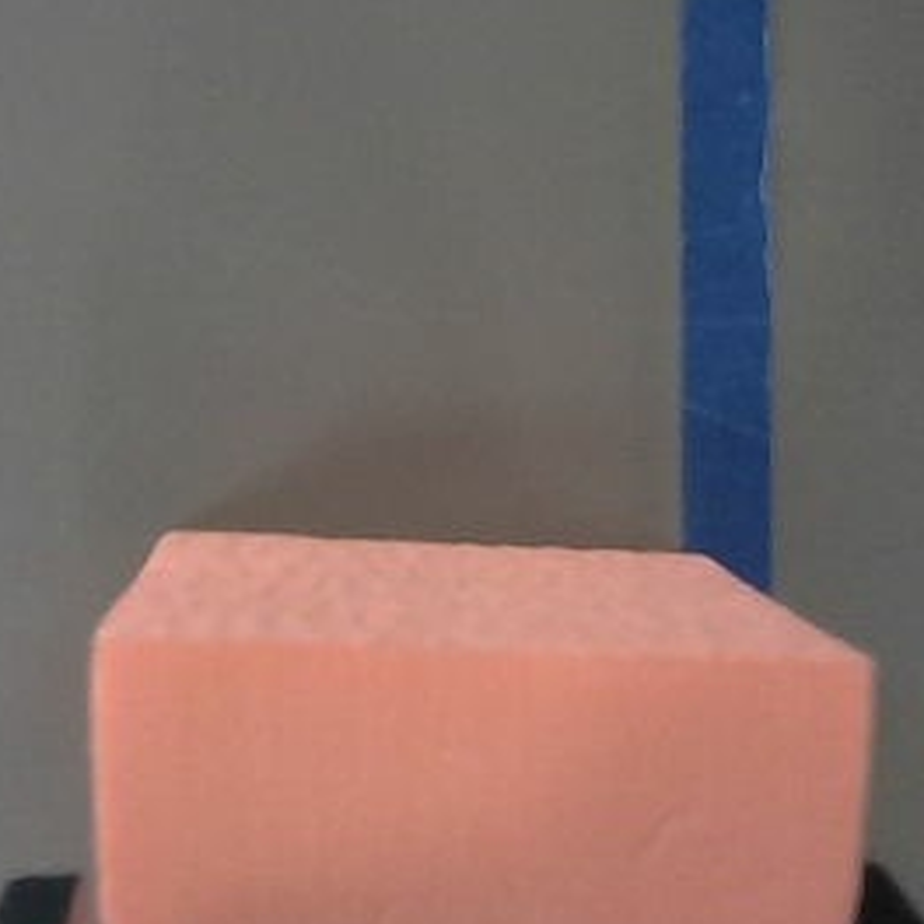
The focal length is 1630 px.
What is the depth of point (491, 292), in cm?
17.9
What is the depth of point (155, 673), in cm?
11.9
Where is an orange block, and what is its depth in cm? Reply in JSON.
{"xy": [477, 859], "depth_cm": 11.9}
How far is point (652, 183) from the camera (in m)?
0.18
